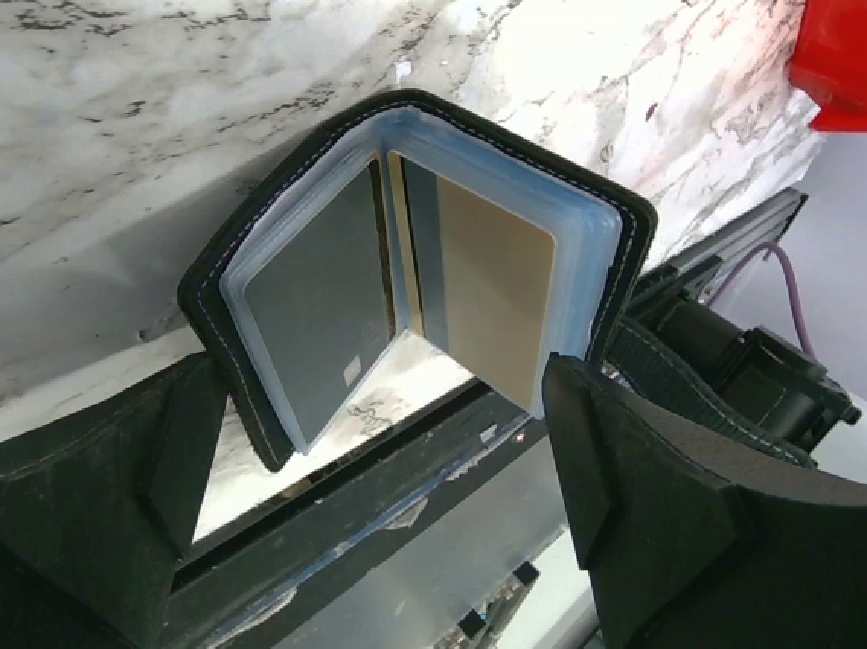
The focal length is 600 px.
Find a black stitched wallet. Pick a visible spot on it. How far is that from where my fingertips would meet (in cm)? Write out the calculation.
Where the fingertips would meet: pixel (383, 368), depth: about 14.9 cm
Black stitched wallet: pixel (413, 217), depth: about 17.3 cm
Ahead = object depth - fingertip depth = 17.3 - 14.9 = 2.4 cm
Right of the fingertips: about 0.8 cm
Down from the fingertips: about -4.0 cm
Distance = sqrt(ahead^2 + right^2 + down^2) = sqrt(2.4^2 + 0.8^2 + (-4.0)^2) = 4.7 cm
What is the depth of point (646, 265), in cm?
43.3
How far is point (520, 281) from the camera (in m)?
0.156
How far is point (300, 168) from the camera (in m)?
0.143
